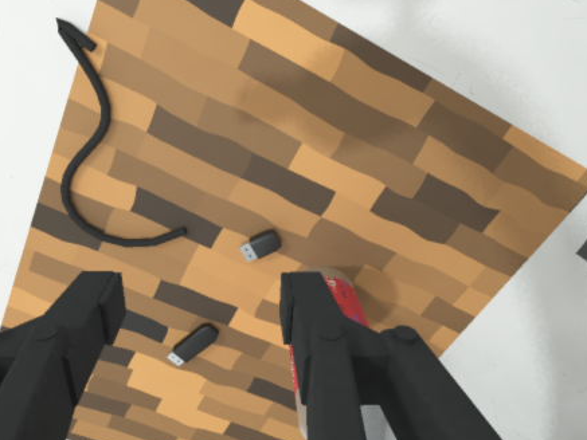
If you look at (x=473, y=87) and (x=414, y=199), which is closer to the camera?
(x=473, y=87)

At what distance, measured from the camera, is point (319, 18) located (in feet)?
0.892

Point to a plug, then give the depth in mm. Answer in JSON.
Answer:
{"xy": [261, 244], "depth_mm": 319}

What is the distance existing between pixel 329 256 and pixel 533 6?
0.670ft

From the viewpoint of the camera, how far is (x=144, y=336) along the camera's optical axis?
356 mm

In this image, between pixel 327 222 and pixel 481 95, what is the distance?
5.16 inches

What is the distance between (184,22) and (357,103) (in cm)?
12.1

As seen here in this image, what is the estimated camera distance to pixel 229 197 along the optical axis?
31.3cm

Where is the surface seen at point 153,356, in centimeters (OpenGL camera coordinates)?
(-12.4, -12.1, -36.5)

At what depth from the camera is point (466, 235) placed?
0.344 metres

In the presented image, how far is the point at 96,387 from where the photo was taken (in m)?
0.374

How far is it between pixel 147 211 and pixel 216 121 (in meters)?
0.085

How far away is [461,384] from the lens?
40.9 cm

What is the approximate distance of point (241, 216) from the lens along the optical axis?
320mm

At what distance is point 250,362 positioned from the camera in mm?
378

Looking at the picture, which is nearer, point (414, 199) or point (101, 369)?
point (414, 199)

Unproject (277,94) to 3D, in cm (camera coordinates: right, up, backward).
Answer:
(-1.2, 8.2, -28.7)
